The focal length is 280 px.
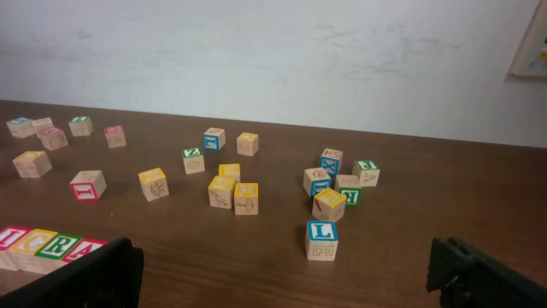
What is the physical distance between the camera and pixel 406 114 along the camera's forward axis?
1.902 feet

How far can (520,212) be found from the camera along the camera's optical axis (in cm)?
38.4

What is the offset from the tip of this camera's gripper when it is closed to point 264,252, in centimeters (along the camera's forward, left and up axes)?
(21.9, 0.7, -7.8)

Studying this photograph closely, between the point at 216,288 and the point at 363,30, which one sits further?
the point at 363,30

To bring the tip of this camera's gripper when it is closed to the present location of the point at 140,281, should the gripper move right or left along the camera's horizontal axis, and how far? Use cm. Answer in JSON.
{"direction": "left", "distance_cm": 4.4}

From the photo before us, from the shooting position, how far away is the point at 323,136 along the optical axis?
58.6 cm

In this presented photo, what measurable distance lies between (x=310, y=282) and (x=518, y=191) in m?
0.38

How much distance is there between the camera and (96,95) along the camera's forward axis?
691 mm

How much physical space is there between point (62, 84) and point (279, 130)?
0.56 metres

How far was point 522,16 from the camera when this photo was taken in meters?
0.46

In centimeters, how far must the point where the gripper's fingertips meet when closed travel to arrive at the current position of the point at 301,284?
21.1

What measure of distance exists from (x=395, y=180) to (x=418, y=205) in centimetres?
6.2

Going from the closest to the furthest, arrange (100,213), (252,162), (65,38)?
(100,213), (252,162), (65,38)

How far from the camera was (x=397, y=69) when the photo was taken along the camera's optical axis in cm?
54.0

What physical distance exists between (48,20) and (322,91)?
2.080 ft

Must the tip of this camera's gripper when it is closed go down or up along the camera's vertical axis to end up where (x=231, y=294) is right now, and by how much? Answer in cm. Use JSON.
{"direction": "down", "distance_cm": 10.2}

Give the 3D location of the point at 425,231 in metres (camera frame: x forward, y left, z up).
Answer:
(0.348, -0.195, -0.099)

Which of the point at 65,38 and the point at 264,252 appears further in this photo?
the point at 65,38

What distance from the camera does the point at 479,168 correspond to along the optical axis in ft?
1.60

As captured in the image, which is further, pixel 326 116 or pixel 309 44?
pixel 326 116

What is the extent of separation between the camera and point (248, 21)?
21.58 inches

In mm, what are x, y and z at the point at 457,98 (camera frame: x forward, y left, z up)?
(545, -370, 108)

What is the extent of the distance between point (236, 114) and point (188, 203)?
30.9 centimetres

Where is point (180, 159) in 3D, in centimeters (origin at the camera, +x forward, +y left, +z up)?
(49.0, 16.0, -1.1)

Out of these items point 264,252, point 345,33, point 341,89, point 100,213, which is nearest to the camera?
point 264,252

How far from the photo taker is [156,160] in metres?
0.48

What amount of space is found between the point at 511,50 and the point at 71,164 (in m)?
0.79
